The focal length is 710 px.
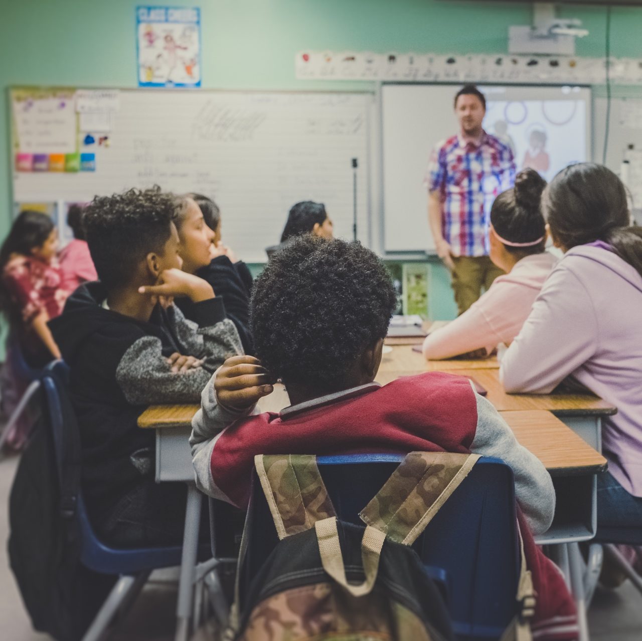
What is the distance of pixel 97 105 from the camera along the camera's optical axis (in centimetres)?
416

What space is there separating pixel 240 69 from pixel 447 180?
1.39 meters

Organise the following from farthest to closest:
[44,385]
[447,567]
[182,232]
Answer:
[182,232] → [44,385] → [447,567]

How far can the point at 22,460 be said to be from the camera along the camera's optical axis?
1.57 m

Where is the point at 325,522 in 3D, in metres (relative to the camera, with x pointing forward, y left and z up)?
(0.78, -0.01, -0.22)

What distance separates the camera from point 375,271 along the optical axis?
0.94 meters

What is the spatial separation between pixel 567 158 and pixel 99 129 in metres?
2.85

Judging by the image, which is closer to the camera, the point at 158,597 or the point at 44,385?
the point at 44,385

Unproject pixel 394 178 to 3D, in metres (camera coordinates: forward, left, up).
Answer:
(4.36, -0.45, 0.86)

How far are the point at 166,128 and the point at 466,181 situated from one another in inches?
70.5

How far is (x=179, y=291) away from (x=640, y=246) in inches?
40.9

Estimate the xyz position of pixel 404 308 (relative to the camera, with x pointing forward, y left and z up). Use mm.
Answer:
(4418, -514, 75)

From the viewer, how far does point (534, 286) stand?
1.94 m

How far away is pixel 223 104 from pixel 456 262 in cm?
167

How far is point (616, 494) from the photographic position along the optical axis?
1513 mm

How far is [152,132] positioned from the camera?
420 cm

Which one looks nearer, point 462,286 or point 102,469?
point 102,469

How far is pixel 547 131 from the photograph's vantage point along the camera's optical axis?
4.41 meters

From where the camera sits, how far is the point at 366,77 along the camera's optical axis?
4.30m

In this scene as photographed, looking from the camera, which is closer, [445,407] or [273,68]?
[445,407]

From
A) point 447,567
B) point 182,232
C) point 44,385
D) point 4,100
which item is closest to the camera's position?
point 447,567

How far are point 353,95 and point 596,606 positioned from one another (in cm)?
320

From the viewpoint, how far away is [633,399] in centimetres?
156
